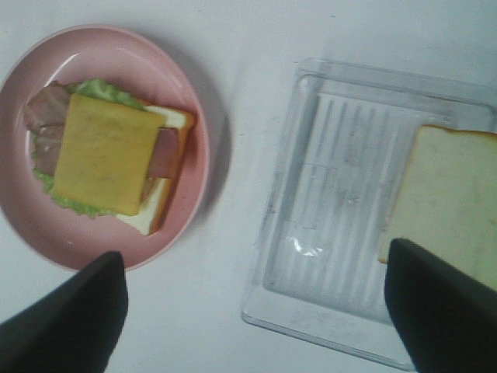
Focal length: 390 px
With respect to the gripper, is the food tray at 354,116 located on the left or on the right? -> right
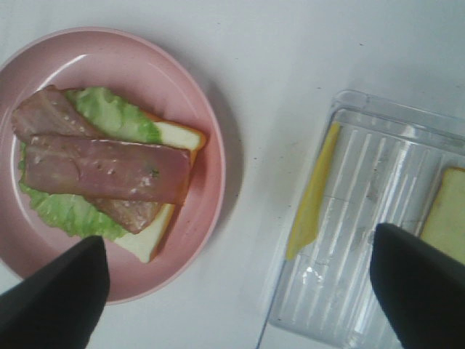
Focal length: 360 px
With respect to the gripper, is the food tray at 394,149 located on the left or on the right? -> right
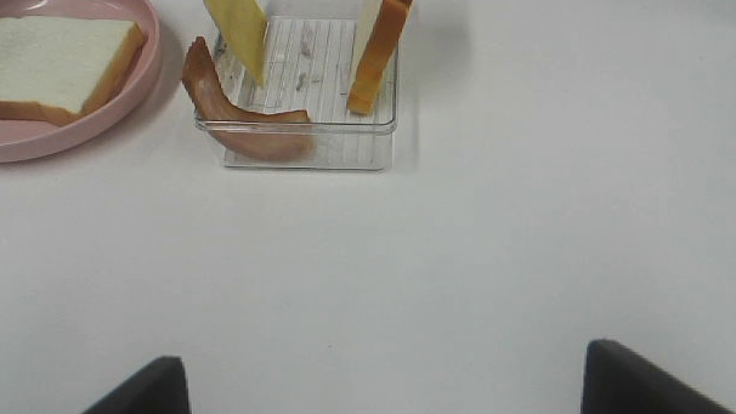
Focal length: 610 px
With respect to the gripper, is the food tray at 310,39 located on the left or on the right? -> left
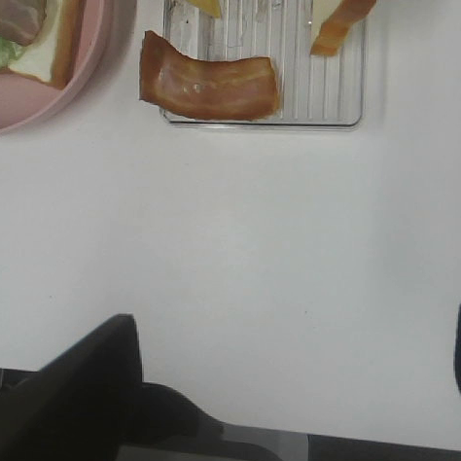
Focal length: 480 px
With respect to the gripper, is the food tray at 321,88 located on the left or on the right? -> right
